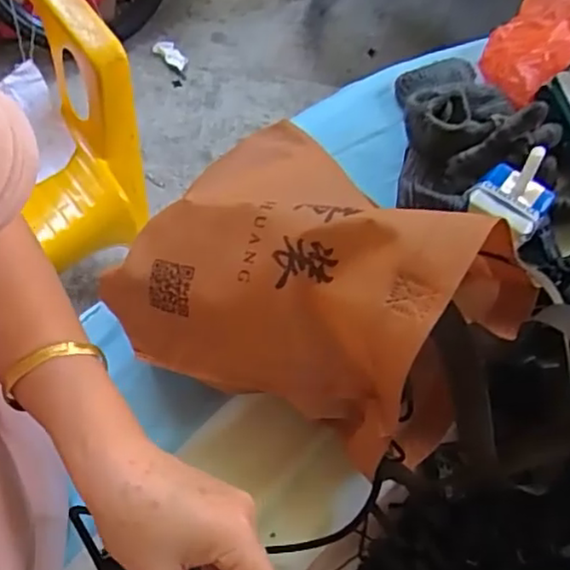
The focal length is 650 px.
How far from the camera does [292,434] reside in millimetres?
516

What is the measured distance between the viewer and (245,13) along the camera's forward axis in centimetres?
192.9

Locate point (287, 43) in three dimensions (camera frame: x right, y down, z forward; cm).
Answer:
(-0.3, -64.0, 186.3)

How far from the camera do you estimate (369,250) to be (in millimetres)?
391

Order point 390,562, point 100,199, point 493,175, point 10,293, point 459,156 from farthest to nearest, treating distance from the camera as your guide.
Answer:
point 100,199, point 459,156, point 493,175, point 390,562, point 10,293

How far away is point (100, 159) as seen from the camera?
1098mm

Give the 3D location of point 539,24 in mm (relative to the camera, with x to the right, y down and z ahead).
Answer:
(222, -228, 658)

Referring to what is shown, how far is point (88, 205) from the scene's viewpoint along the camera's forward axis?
1.049 m

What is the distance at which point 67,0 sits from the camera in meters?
0.975

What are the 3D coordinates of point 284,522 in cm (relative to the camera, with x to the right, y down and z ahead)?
(0.0, 18.2, 48.4)

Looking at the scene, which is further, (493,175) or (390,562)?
(493,175)

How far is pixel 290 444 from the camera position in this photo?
51.3 centimetres

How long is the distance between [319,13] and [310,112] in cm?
135.7

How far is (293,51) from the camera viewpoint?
6.087 feet

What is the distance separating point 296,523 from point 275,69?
153.7 cm

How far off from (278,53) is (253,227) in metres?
1.528

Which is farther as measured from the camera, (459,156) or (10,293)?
(459,156)

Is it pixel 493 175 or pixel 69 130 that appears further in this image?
pixel 69 130

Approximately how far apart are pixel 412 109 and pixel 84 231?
618 mm

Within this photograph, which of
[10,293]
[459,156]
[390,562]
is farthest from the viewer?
[459,156]

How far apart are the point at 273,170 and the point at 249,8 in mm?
1565

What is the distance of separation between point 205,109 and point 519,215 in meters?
1.378

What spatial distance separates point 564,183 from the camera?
640mm
